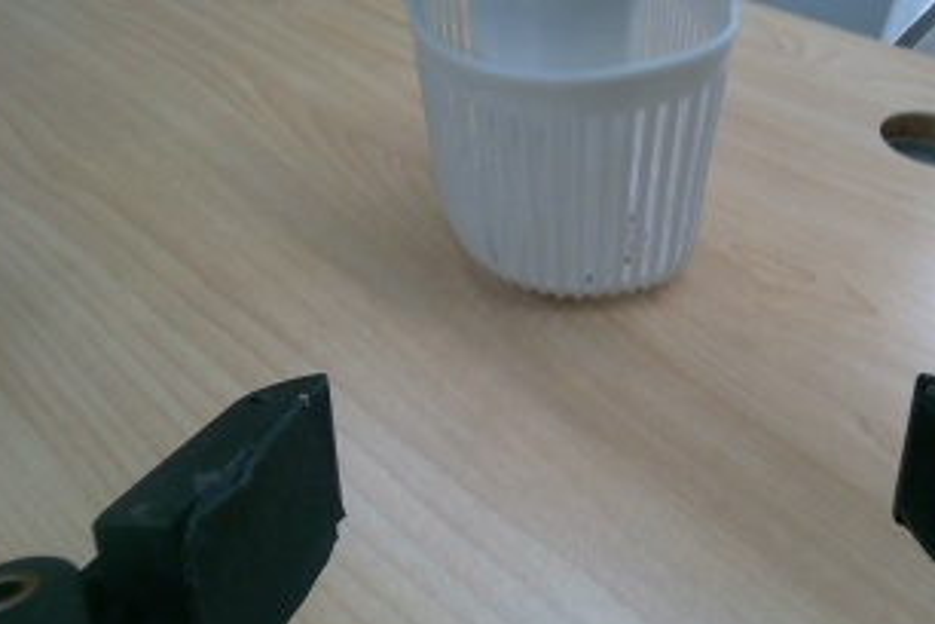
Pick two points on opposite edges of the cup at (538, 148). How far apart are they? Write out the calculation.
True span ≈ 8.9 cm
Edges: (432, 148), (710, 148)
Apparent span = 710 - 432 = 278 px
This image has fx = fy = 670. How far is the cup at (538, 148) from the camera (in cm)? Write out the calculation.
Depth = focal length × true span / apparent span = 670 × 8.9 / 278 = 21.4 cm
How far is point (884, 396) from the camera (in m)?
0.22
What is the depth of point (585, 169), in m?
0.20
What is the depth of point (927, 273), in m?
0.26
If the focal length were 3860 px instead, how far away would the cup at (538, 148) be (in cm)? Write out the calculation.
Depth = focal length × true span / apparent span = 3860 × 8.9 / 278 = 123.6 cm
